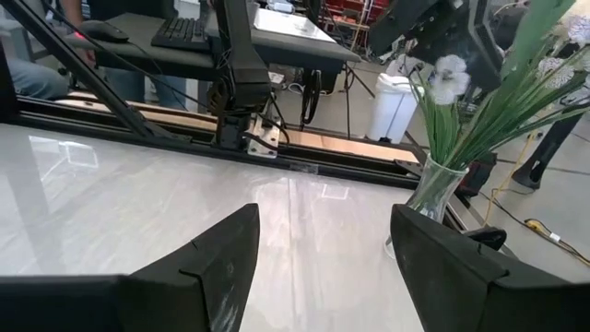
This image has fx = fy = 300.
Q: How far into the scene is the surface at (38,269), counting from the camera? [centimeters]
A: Maybe 28cm.
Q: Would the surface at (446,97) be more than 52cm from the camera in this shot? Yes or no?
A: no
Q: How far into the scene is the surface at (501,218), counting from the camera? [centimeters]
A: The depth is 216cm.
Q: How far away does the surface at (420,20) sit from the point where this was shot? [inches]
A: Estimated at 10in.
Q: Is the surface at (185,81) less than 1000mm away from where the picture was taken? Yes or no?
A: yes
